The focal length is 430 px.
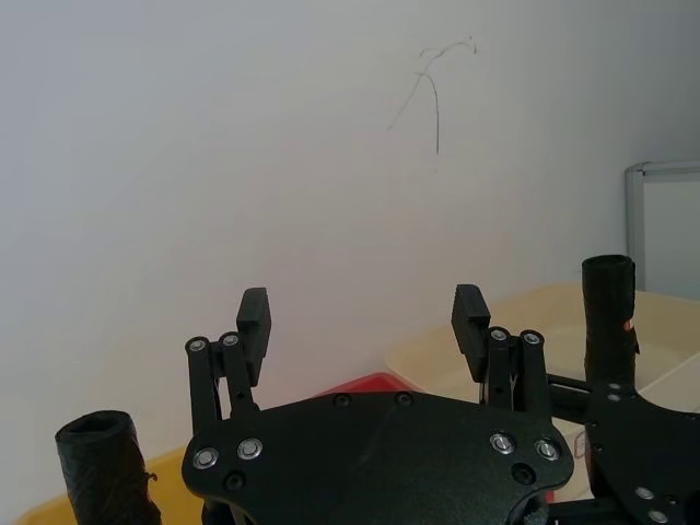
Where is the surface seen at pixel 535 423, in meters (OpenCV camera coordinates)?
(0.049, 0.042, 0.113)

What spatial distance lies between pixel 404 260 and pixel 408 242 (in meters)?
0.03

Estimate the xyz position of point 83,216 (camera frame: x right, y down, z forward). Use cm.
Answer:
(-24.7, -4.5, 39.7)

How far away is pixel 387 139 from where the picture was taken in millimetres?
535

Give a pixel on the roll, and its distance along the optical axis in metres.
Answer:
[609, 317], 0.444 metres

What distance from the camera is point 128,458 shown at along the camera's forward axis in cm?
30.5

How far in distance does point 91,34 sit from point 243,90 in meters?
0.14

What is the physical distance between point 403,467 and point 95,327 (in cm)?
42.0

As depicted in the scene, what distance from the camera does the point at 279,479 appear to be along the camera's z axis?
102 millimetres

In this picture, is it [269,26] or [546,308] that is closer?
[269,26]

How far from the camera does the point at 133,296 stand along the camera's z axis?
1.444 ft

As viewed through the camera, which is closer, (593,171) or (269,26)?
(269,26)

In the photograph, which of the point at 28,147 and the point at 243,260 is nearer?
the point at 28,147

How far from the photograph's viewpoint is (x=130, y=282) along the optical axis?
0.44 m

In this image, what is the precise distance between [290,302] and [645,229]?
0.68 meters

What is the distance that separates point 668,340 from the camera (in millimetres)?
538

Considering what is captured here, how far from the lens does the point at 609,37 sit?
2.348ft

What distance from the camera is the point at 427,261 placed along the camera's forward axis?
61.1 centimetres
